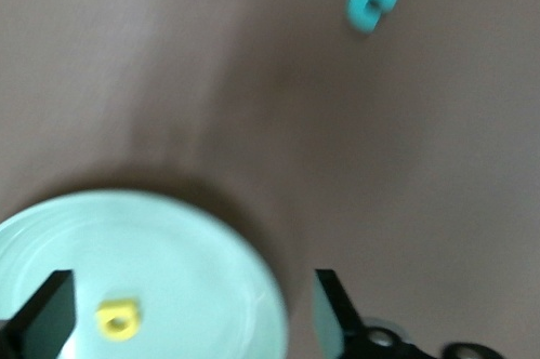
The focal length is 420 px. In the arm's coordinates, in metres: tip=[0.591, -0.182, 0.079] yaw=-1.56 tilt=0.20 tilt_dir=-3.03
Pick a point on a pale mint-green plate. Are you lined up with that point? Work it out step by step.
Pale mint-green plate: pixel (145, 247)
Spot straight below the gripper: (201, 186)
Offset right in the image ≈ -0.033 m
Offset up in the image ≈ -0.033 m
Image right, in the arm's axes = (cos(yaw), sin(yaw)) = (cos(-1.56), sin(-1.56)) = (0.011, -1.000)
Image up, in the arm's axes = (-sin(yaw), cos(yaw)) = (1.000, 0.011)
Move = offset right × image right + offset up × image up = -0.033 × (0.011, -1.000) + (-0.033) × (1.000, 0.011) = (-0.033, 0.033) m
Target = tip + move = (0.591, -0.182) + (-0.033, 0.033) = (0.558, -0.149) m
Distance to move = √((-0.033)² + 0.033²) = 0.047 m
Lined up (within 0.02 m)? 0.047 ≥ 0.02, so no
